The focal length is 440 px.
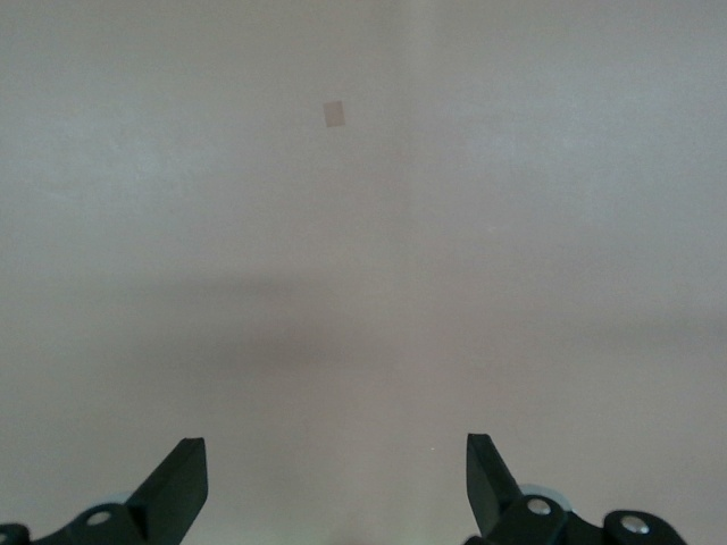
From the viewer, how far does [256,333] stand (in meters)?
0.61

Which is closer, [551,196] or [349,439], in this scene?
[551,196]

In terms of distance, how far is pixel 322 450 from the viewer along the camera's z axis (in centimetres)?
64.4

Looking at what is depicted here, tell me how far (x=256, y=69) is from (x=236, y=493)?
604mm

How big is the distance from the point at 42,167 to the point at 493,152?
58.8 centimetres

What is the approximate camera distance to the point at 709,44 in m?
0.50

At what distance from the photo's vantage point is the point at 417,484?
2.120 feet

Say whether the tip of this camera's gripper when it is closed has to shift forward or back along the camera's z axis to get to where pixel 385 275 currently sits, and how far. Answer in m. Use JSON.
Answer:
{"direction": "forward", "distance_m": 0.417}

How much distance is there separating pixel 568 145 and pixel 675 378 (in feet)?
1.13

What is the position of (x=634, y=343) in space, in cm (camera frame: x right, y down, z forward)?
(35.4, 8.8, 57.8)

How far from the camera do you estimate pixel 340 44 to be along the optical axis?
0.52 metres

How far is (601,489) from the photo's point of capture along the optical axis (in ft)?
2.06

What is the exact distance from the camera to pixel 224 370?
62.7cm

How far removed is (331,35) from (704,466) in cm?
75.9

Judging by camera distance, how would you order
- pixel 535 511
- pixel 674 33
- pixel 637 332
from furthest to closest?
pixel 637 332 > pixel 674 33 > pixel 535 511

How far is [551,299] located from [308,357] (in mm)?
335

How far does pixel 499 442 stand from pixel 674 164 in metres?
0.42

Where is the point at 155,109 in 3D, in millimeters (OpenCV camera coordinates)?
(-269, -213, 555)

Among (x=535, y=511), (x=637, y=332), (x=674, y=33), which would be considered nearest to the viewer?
(x=535, y=511)

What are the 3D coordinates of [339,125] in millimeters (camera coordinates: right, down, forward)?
(-35, -188, 544)

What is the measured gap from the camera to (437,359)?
602mm

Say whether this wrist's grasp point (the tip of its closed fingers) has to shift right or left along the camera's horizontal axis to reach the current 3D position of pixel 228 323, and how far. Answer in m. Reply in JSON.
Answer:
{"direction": "left", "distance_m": 0.182}

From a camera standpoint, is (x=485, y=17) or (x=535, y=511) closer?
(x=535, y=511)

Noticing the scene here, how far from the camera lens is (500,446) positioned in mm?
624

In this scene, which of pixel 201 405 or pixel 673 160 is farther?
pixel 201 405

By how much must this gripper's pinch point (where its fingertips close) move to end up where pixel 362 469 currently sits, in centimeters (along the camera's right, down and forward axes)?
(0.4, 22.1, 48.3)

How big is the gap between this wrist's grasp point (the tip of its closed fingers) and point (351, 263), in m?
0.42
